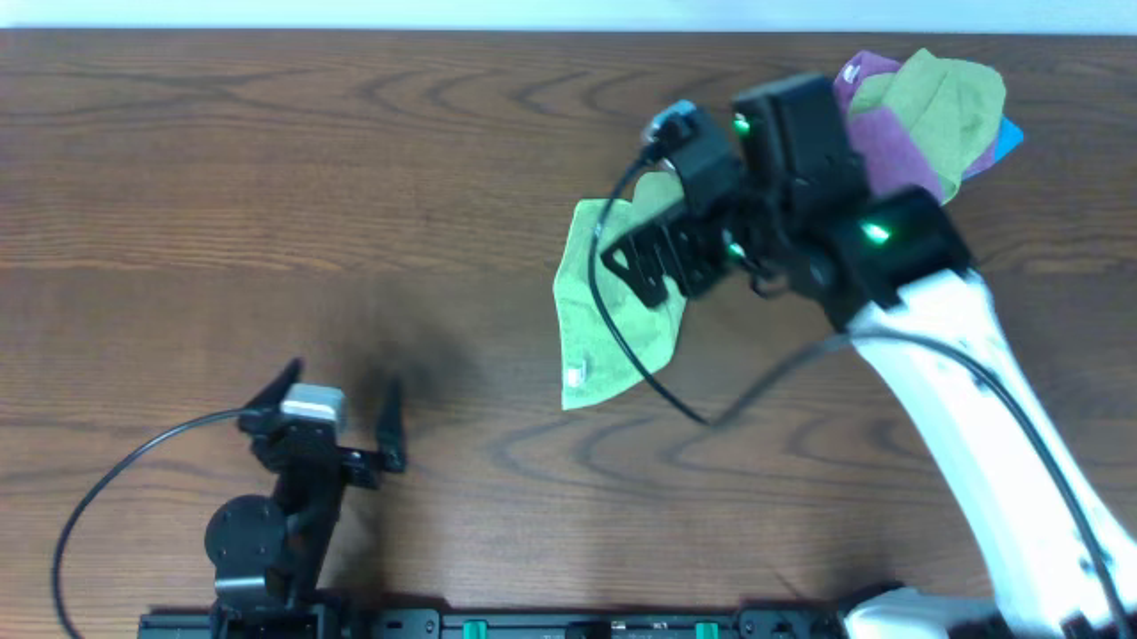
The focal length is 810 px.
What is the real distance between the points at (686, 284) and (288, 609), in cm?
38.4
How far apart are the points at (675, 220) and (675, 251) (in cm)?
2.2
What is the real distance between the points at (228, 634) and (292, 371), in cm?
22.9
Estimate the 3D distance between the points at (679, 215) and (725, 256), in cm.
4.5
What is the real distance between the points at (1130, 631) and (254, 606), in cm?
55.6
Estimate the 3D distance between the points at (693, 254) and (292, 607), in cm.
39.7
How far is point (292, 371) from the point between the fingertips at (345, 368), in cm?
4.7
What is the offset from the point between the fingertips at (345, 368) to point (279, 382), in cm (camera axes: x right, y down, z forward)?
-4.9, 1.1, -3.3
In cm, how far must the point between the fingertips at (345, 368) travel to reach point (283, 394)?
6.0
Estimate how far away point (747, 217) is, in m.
0.559
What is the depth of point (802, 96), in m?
0.482
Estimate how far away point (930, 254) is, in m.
0.447
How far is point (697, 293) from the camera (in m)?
0.607
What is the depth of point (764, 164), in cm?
51.7
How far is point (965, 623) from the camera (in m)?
0.472
